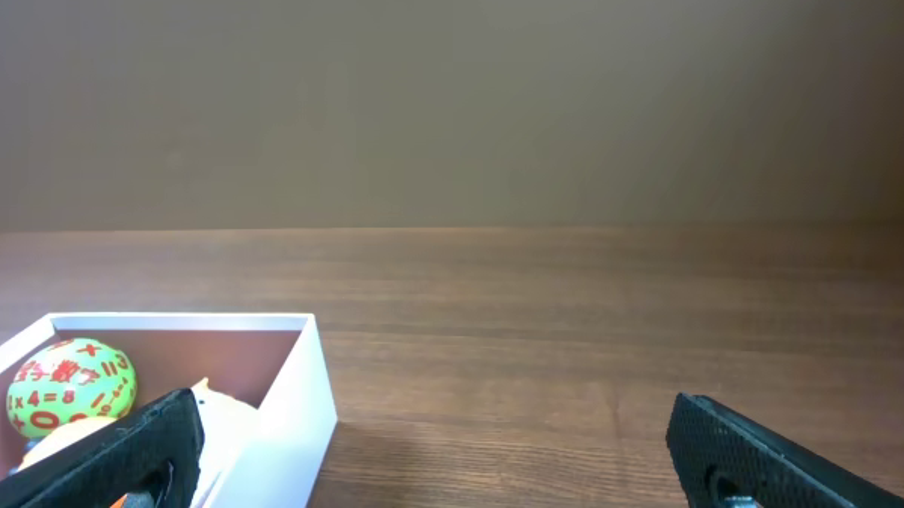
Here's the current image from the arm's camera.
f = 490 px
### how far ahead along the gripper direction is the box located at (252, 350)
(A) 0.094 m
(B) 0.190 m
B

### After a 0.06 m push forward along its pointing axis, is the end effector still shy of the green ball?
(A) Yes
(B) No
A

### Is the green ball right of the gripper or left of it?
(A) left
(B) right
A

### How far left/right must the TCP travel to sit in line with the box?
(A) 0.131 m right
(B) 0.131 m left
B

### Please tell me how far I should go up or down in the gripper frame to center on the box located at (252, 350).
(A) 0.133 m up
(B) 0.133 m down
B

